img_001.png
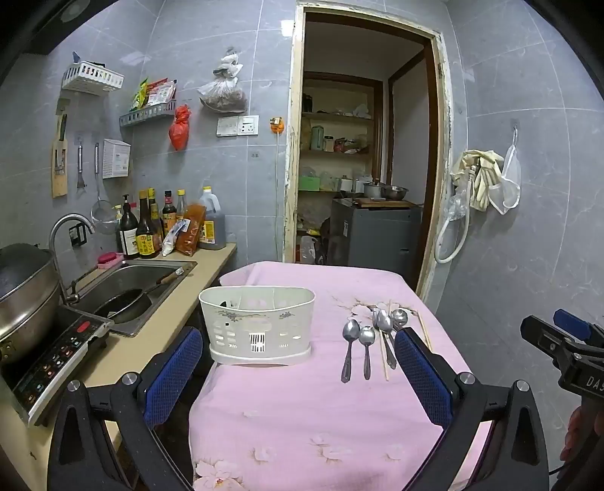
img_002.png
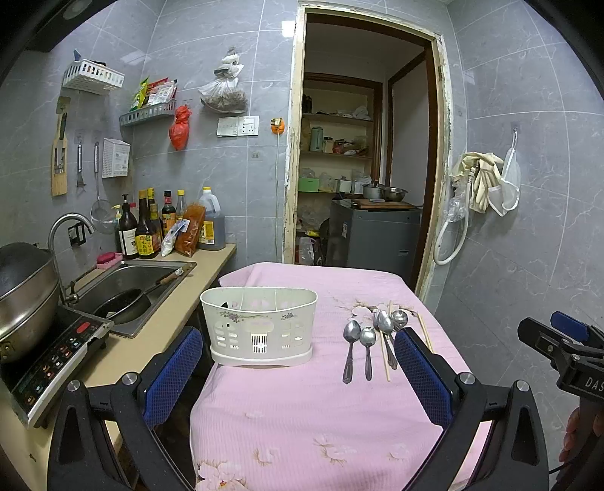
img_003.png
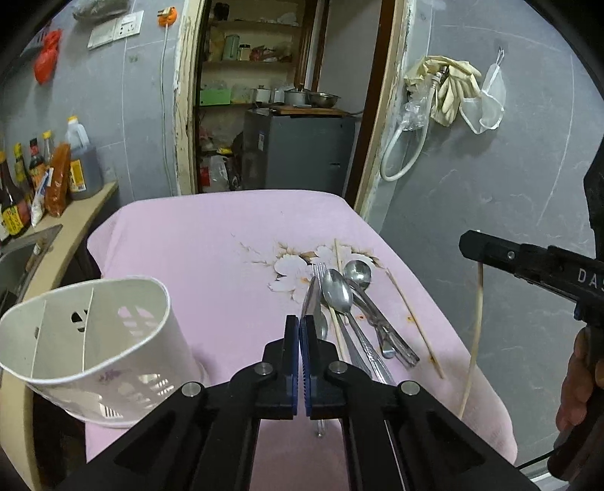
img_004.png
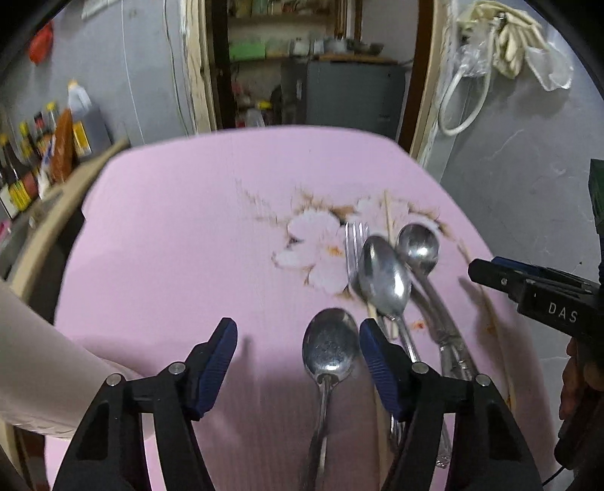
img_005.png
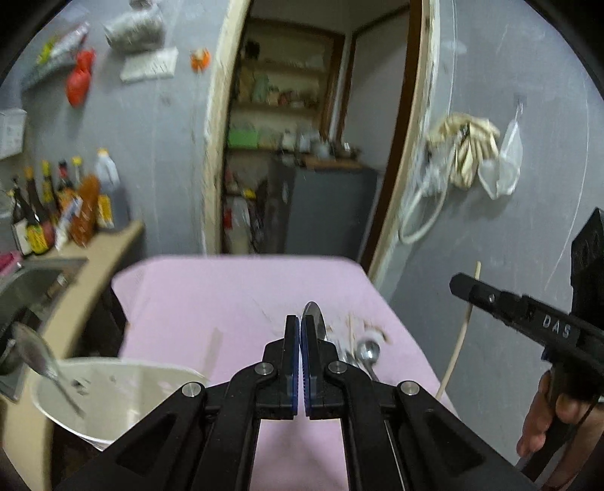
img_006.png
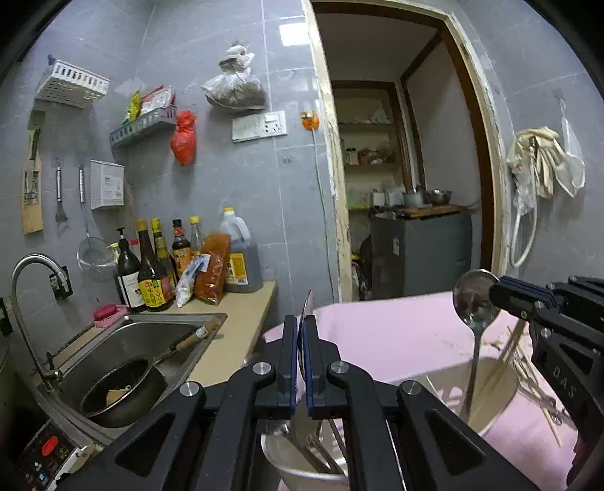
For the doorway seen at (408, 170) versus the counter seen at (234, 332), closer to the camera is the counter.
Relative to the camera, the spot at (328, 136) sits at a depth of 65.2 cm.
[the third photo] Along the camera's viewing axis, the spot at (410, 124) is 61.1 cm out.
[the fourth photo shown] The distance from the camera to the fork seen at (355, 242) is 20.5 cm.
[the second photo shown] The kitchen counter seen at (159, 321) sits 44.9 cm from the camera.
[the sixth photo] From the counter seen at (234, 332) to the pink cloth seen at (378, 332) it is 28.6 cm.
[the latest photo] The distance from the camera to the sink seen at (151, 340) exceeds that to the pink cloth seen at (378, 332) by 12.2 cm.
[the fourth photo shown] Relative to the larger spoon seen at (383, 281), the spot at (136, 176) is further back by 9.6 cm.
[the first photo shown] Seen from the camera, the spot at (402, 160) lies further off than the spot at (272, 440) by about 140.9 cm.
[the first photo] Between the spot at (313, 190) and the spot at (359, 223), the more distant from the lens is the spot at (313, 190).
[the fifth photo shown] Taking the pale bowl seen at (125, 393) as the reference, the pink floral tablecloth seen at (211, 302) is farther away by 24.7 cm.
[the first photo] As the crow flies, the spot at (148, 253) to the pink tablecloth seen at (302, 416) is 81.7 cm.
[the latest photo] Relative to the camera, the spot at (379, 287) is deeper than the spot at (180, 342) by 107.4 cm.
